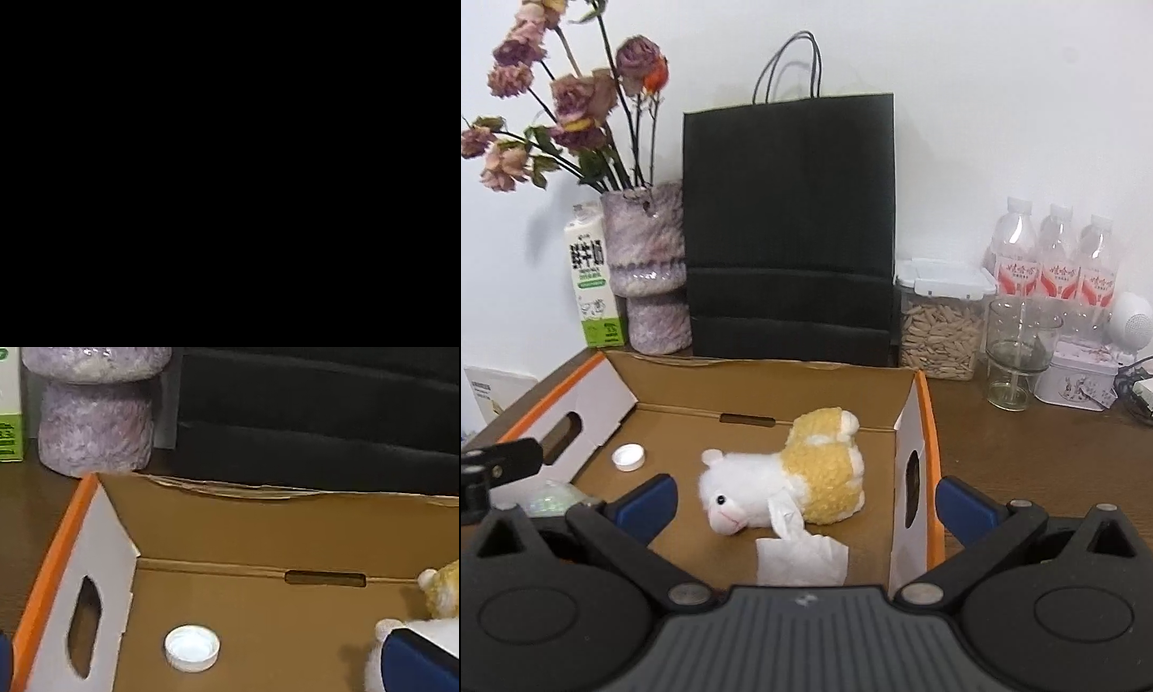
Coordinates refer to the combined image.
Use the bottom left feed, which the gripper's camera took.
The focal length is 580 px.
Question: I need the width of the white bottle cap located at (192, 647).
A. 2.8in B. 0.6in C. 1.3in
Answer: C.

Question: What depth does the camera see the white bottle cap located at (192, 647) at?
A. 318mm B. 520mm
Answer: A.

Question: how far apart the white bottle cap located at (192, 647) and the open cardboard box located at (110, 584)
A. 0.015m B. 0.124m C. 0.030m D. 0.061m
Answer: D.

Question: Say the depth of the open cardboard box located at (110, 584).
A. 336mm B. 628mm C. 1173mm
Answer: A.

